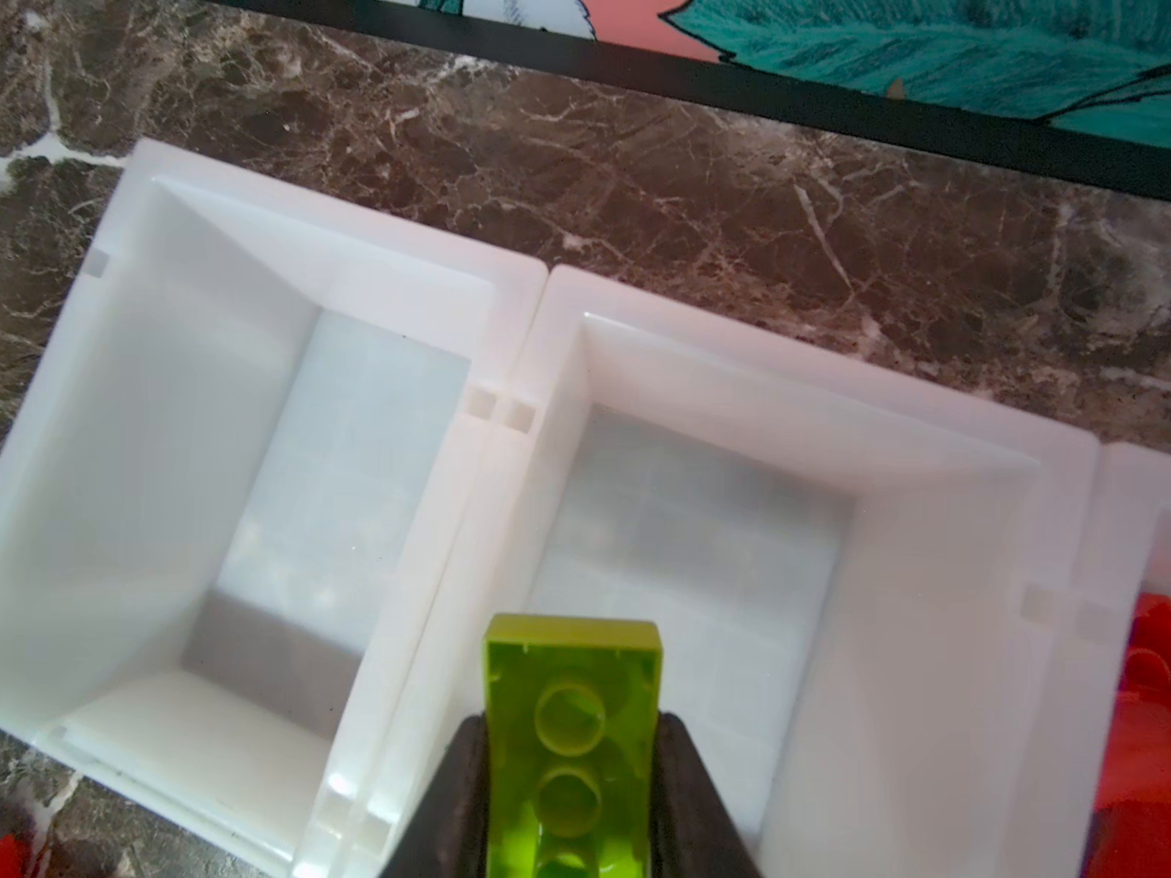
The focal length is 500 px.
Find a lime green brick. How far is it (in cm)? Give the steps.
Pixel: (571, 671)
Edge pixels: (490, 749), (652, 749)
Apparent size = 652 - 490 = 162 px
Actual size: about 2.6 cm
Distance from the camera = focal length * actual size / apparent size = 500 * 2.6 / 162 = 8.0 cm
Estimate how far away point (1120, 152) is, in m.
0.198
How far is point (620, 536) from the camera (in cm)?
18.2
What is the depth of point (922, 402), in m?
0.107
